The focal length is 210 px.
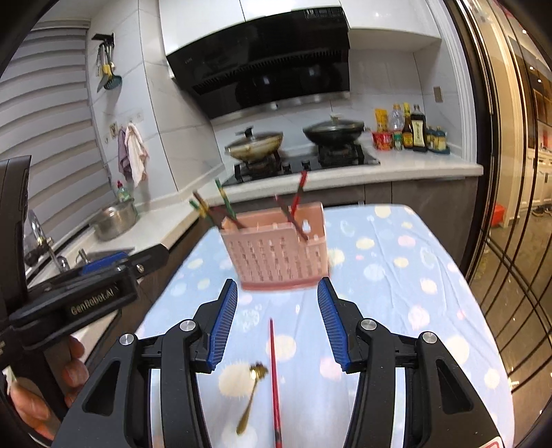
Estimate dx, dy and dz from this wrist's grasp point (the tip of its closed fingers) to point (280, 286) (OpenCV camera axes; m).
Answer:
(0.005, 0.071, 0.286)

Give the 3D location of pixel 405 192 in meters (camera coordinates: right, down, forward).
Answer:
(0.537, -0.163, 0.769)

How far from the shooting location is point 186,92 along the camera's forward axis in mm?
965

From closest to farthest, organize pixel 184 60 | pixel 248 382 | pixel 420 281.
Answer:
pixel 248 382
pixel 420 281
pixel 184 60

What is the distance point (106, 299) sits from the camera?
7.8 centimetres

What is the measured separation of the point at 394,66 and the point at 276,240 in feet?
4.63

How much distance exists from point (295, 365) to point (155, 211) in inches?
38.37

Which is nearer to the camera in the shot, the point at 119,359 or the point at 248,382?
the point at 119,359

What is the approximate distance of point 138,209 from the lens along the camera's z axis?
993 mm

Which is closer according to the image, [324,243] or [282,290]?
[324,243]

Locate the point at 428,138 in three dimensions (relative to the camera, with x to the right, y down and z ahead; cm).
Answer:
(83.7, -51.5, 88.1)

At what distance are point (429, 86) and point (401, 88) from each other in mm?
197

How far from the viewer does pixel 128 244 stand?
659 mm

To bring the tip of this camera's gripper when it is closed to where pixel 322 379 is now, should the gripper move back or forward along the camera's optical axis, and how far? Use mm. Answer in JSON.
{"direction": "forward", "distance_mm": 110}

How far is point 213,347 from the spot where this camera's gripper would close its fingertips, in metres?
0.07

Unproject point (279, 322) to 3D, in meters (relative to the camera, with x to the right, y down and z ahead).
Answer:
(0.004, 0.157, 0.347)

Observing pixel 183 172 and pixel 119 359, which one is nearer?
pixel 119 359

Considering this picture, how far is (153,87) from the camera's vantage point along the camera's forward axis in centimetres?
69.7

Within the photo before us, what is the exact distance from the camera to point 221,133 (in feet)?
4.28

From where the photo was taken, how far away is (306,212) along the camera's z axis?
1.283ft

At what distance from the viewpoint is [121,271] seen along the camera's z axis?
0.288 feet

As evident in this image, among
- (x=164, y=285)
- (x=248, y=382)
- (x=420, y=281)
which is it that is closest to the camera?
(x=248, y=382)

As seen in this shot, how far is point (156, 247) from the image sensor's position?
0.15m

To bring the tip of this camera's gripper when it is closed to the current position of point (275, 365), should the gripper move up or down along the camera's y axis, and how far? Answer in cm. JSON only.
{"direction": "down", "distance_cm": 16.3}

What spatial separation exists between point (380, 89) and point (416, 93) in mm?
270

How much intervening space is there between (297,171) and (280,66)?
1.969 feet
